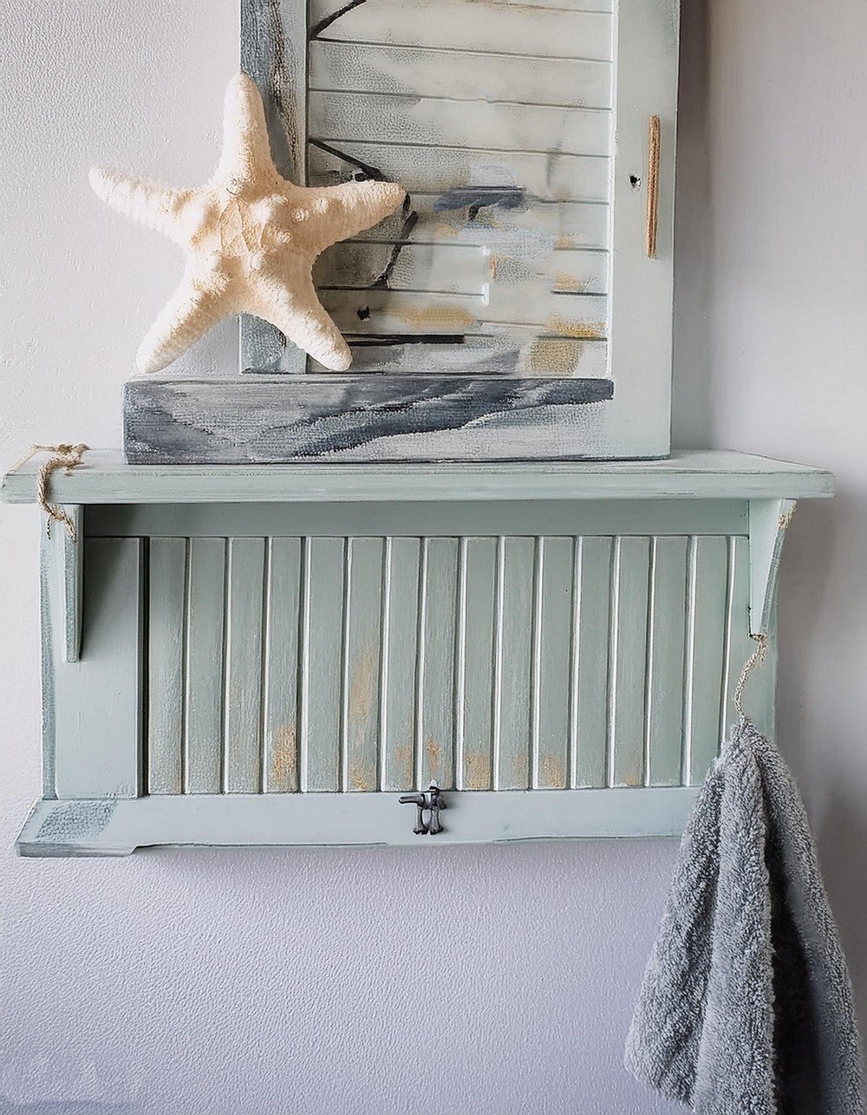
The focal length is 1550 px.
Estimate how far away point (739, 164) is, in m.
0.99
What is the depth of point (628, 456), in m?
0.93
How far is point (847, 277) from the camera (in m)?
1.01
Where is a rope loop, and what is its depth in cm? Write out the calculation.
Position in the image: (43, 479)
Edges: (50, 537), (54, 445)
Size in pixels = sqrt((54 - 50)**2 + (537 - 445)**2) = 92 px
True size ~ 5.2 cm
Depth = focal length * true size / size in pixels = 1550 * 5.2 / 92 = 87.6 cm
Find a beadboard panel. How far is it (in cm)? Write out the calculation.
Position in the image: (440, 663)
Edges: (151, 668), (743, 650)
Size in pixels = sqrt((743 - 151)**2 + (668 - 650)**2) = 592 px
True size ~ 36.5 cm
Depth = focal length * true size / size in pixels = 1550 * 36.5 / 592 = 95.6 cm
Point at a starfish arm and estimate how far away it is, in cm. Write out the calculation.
Position in the image: (244, 136)
Edges: (237, 191), (244, 74)
Size in pixels = sqrt((244 - 237)**2 + (191 - 74)**2) = 117 px
True size ~ 6.6 cm
Depth = focal length * true size / size in pixels = 1550 * 6.6 / 117 = 87.4 cm
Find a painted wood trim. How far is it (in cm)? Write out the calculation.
Position in the image: (344, 821)
Edges: (22, 831), (690, 804)
Size in pixels = sqrt((690 - 22)**2 + (831 - 804)**2) = 669 px
True size ~ 41.1 cm
Depth = focal length * true size / size in pixels = 1550 * 41.1 / 669 = 95.2 cm
